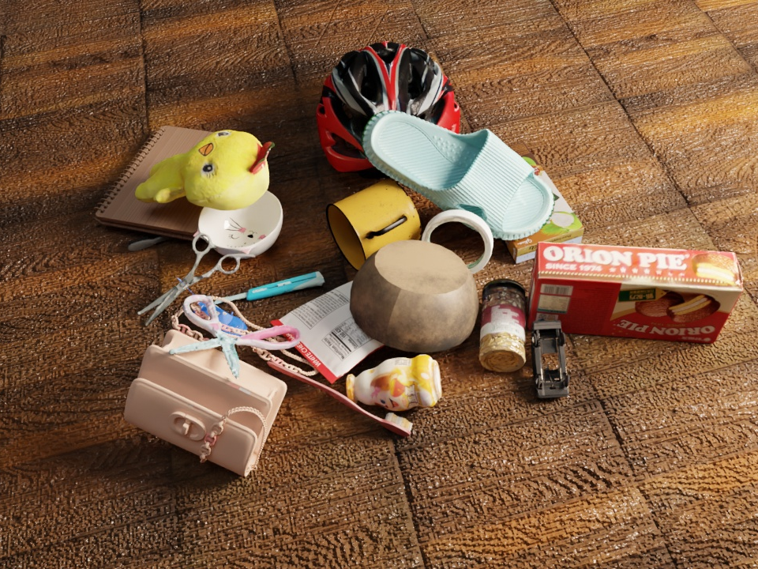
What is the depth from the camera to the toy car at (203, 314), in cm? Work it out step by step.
Edge pixels: (185, 298), (246, 333)
Physical span parallel to the image plane ~ 8.9 cm
Span in the image = sqrt((246 - 185)**2 + (333 - 298)**2) = 70 px
Focal length ~ 720 px
Depth = focal length * physical span / span in the image = 720 * 8.9 / 70 = 91.5 cm
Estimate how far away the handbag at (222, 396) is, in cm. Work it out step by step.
Edge pixels: (237, 318), (183, 449)
Physical span parallel to the image plane ~ 16.8 cm
Span in the image = sqrt((237 - 183)**2 + (449 - 318)**2) = 142 px
Depth = focal length * physical span / span in the image = 720 * 16.8 / 142 = 85.2 cm
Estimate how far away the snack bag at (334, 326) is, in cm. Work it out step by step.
Edge pixels: (272, 325), (352, 282)
Physical span parallel to the image plane ~ 11.4 cm
Span in the image = sqrt((352 - 272)**2 + (325 - 282)**2) = 91 px
Depth = focal length * physical span / span in the image = 720 * 11.4 / 91 = 90.2 cm
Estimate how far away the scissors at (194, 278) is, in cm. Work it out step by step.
Edge pixels: (145, 321), (254, 255)
Physical span parallel to the image plane ~ 16.6 cm
Span in the image = sqrt((254 - 145)**2 + (321 - 255)**2) = 127 px
Depth = focal length * physical span / span in the image = 720 * 16.6 / 127 = 94.1 cm
